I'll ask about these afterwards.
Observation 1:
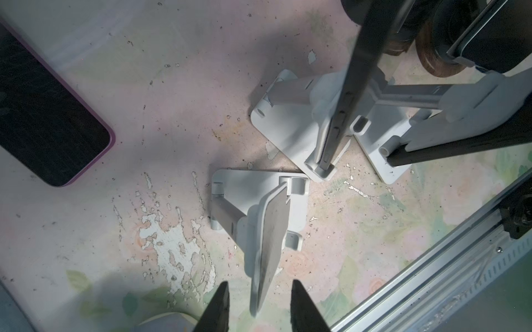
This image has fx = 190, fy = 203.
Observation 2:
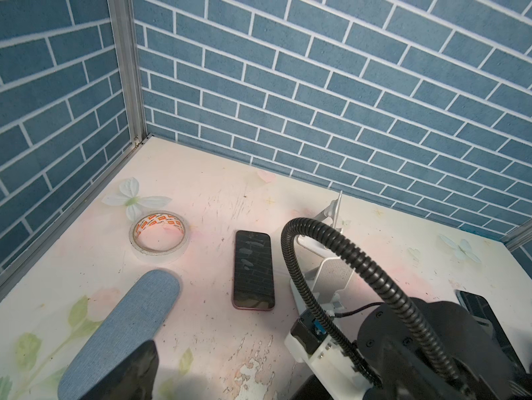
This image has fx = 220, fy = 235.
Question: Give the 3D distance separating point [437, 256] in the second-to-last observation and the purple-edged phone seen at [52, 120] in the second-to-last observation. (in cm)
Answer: approx. 50.2cm

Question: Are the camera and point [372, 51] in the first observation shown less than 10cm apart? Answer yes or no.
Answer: yes

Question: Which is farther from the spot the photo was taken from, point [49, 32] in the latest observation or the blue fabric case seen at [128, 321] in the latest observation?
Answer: point [49, 32] in the latest observation

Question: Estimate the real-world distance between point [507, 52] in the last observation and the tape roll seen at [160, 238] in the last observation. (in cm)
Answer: approx. 75.1cm

